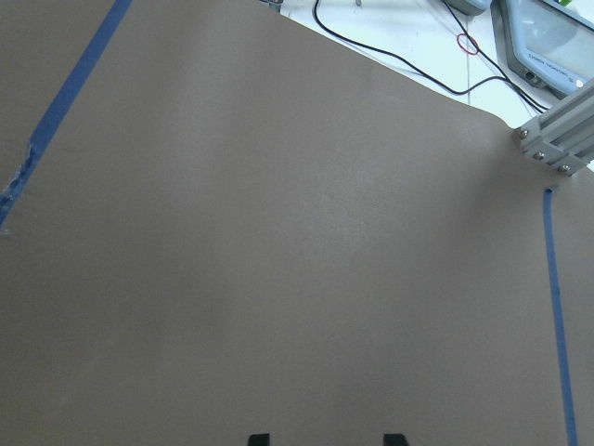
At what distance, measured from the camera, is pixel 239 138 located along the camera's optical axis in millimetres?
298

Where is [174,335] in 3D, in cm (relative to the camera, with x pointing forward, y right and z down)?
(23.1, -6.6, 5.9)

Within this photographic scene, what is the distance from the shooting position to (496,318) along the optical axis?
325mm

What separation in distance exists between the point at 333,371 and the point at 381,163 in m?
0.167

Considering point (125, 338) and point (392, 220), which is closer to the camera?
point (125, 338)

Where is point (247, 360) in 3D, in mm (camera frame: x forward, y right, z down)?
(240, -28, 75)

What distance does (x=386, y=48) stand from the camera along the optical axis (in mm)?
583

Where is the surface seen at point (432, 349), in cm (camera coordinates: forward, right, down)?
(29.2, 9.2, 8.4)

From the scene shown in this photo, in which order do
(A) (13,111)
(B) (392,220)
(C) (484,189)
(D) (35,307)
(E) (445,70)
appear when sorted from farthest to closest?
(E) (445,70) > (C) (484,189) > (B) (392,220) > (A) (13,111) > (D) (35,307)

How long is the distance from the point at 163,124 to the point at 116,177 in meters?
0.049

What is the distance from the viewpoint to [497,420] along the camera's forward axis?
0.289m

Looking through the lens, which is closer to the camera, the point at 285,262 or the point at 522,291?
the point at 285,262

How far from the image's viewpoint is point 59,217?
232mm

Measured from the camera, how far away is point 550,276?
1.211 feet

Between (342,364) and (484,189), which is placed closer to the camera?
(342,364)

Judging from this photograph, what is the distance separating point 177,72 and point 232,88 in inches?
1.54

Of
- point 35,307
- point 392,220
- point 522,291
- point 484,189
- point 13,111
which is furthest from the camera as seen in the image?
point 484,189

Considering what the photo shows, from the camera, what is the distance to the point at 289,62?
0.346 meters

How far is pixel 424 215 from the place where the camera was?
33.9 cm

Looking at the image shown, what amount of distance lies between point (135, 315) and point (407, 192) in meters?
0.219

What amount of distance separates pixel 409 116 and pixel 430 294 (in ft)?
0.526

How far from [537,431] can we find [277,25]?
1.196 ft

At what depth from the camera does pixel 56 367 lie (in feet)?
0.672
